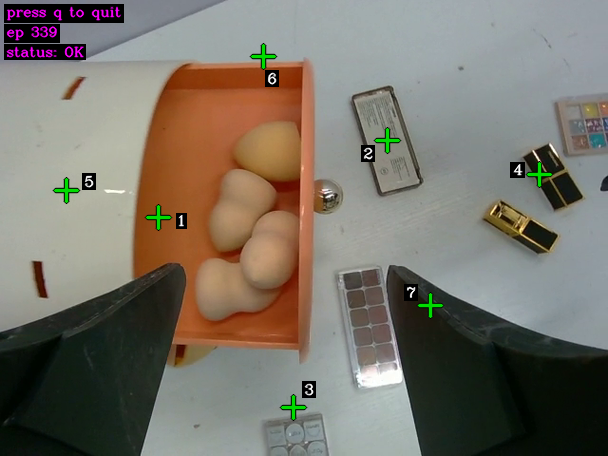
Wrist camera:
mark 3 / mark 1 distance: 27 centimeters.
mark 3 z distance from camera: 41 centimeters.
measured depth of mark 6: 48 centimeters.
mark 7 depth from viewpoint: 10 centimeters.
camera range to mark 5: 20 centimeters.
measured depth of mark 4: 42 centimeters.
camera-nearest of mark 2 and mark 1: Mark 1.
